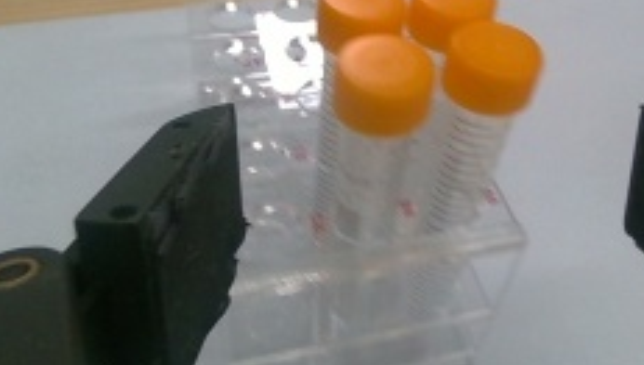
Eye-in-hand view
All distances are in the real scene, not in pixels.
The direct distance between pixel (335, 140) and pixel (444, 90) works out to 2.6 cm.
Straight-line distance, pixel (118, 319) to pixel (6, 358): 1.7 cm.
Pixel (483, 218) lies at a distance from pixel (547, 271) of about 8.9 cm.
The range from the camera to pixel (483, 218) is 15.8 cm.
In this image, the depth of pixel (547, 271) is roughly 23.1 cm.
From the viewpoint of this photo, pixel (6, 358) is 5.6 cm away.
